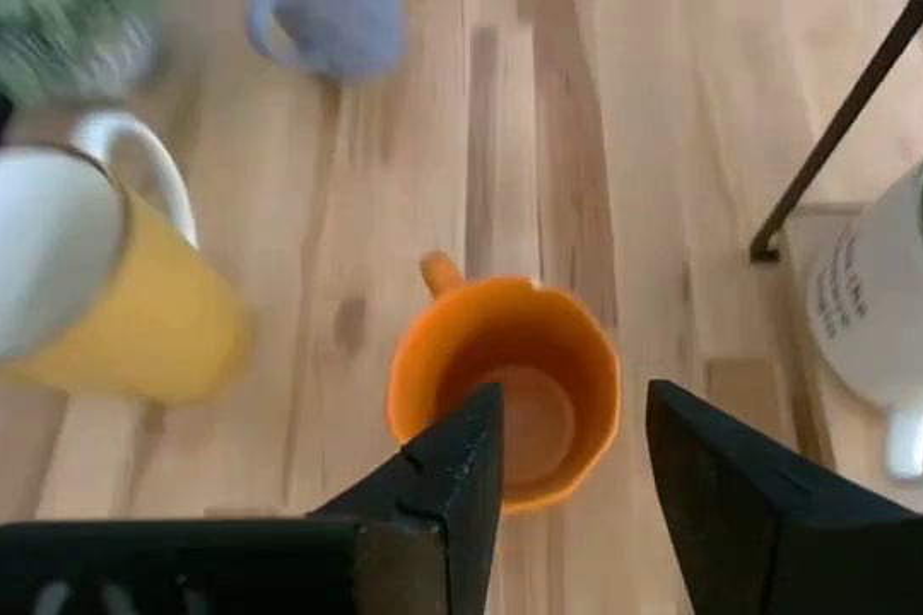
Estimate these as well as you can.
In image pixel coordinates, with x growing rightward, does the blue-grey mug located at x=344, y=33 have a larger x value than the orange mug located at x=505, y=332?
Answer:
no
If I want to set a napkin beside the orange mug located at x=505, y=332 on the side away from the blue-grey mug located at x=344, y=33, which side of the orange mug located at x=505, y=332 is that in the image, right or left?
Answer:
right
